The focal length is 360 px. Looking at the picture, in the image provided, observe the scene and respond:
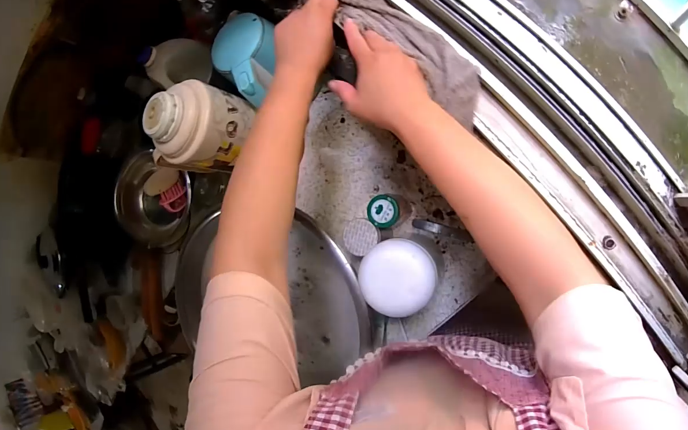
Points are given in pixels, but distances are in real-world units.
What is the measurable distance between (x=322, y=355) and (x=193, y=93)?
471mm

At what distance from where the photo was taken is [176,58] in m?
0.520

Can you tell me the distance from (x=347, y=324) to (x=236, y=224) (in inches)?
13.76

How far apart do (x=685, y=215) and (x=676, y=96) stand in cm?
16.2

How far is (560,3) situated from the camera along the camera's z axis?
13.15 inches

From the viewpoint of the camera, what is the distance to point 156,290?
0.855 m

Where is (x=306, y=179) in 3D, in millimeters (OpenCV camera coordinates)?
(-73, -66, 674)

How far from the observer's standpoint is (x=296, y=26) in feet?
1.214

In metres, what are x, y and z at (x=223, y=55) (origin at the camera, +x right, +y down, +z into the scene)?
(-0.206, -0.247, 0.506)

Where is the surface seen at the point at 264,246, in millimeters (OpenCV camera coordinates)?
(-70, 27, 303)

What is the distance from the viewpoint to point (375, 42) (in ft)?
1.188

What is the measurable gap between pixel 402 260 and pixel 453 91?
21.9 cm

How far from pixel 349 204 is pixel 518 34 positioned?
404mm

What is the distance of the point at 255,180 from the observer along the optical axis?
0.314 meters

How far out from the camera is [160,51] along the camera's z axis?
1.581 ft

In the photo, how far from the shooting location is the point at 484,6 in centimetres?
35.8

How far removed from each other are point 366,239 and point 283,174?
0.243m

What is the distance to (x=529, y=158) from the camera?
34.7 centimetres
